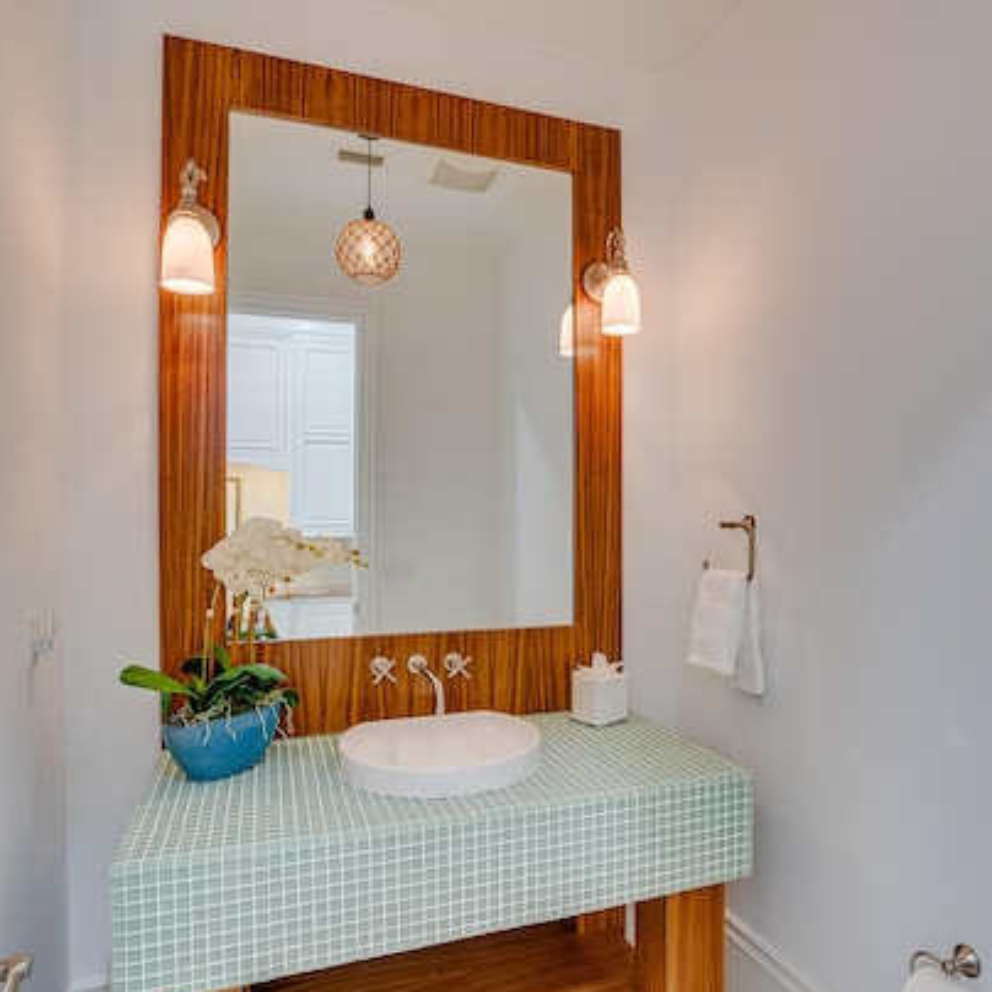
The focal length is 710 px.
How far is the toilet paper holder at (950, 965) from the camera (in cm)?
127.4
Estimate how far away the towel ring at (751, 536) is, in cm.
184.0
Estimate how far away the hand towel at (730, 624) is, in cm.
180.8
